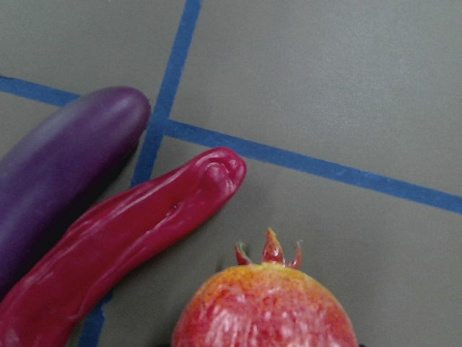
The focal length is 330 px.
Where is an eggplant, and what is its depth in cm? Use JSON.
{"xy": [53, 169], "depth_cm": 15.5}
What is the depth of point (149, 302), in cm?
18.0
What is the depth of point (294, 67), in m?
0.204
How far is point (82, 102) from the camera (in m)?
0.167
